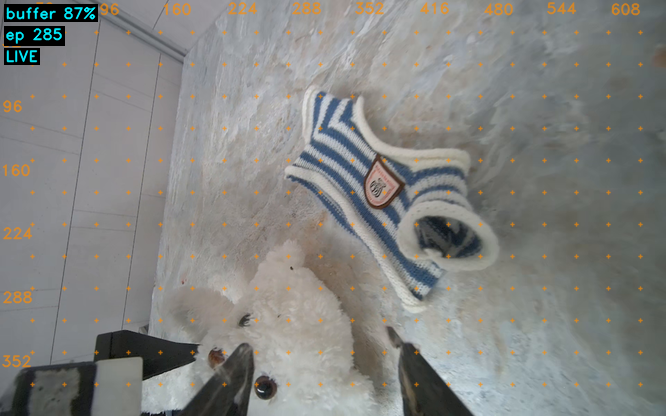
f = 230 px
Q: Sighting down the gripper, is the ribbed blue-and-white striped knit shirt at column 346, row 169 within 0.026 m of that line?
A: no
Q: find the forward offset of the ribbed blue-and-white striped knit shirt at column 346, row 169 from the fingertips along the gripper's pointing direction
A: 0.153 m in the pointing direction.
